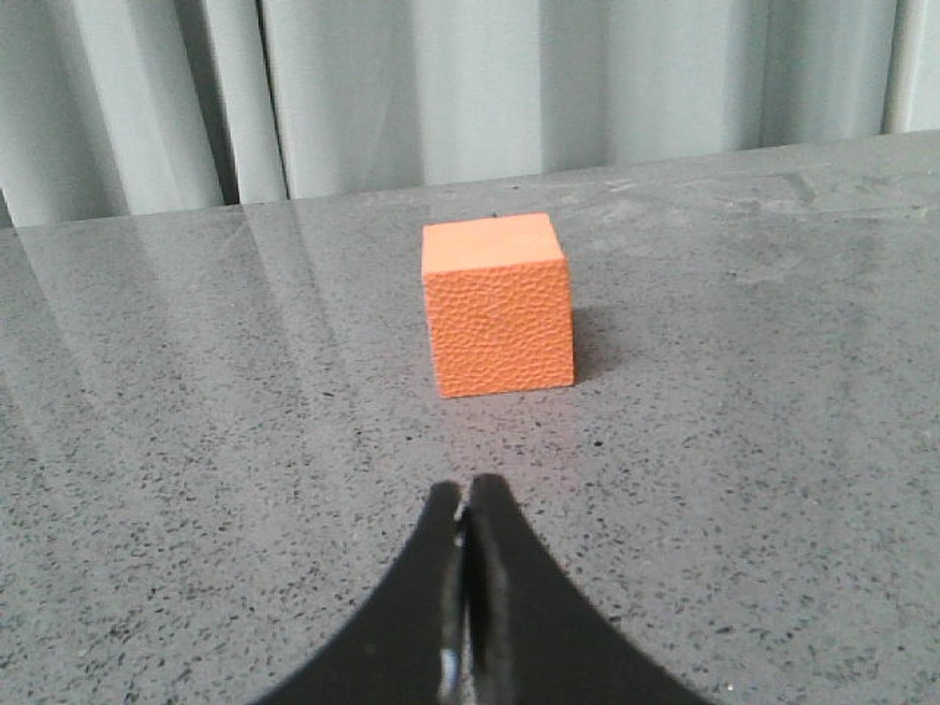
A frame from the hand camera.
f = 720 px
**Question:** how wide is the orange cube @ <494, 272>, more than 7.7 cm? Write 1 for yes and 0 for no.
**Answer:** 0

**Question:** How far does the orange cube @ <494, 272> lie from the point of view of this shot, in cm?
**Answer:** Measured from the camera, the orange cube @ <494, 272> is 28.7 cm away.

